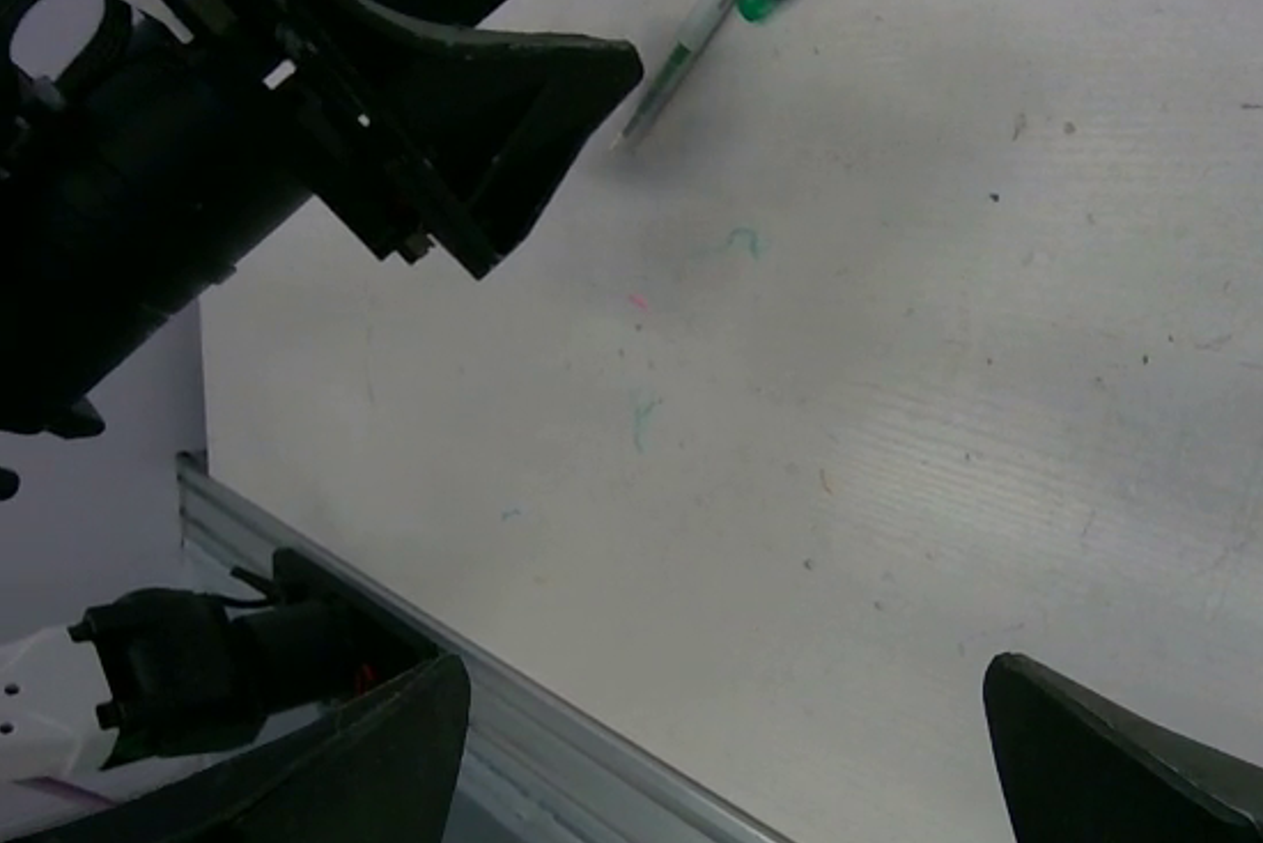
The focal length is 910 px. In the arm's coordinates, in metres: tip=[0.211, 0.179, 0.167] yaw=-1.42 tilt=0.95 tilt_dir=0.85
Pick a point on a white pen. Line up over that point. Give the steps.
White pen: pixel (719, 1)
Where the gripper would land: (1089, 493)
Error right in the picture: about -0.139 m
Error up in the picture: about 0.161 m
Picture right, in the arm's axes = (cos(yaw), sin(yaw)) = (cos(-1.42), sin(-1.42)) = (0.150, -0.989)
Picture up, in the arm's axes = (-sin(yaw), cos(yaw)) = (0.989, 0.150)
Move = error right * picture right + error up * picture up = -0.139 * (0.150, -0.989) + 0.161 * (0.989, 0.150) = (0.138, 0.162) m
New position = tip + move = (0.211, 0.179) + (0.138, 0.162) = (0.349, 0.341) m
Length of the move = sqrt(0.138^2 + 0.162^2) = 0.213 m
Lined up before moving (within 0.02 m)? 0.213 >= 0.02, so no
